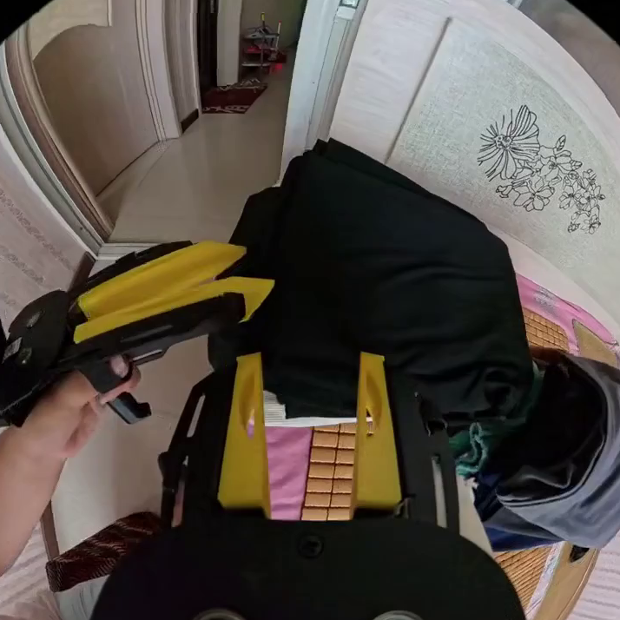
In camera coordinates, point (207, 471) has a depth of 5.7cm.
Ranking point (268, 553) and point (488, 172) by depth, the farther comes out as point (488, 172).
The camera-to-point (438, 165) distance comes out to 35.4cm.
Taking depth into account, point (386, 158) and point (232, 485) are 46.9cm apart.
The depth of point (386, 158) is 37.0cm.
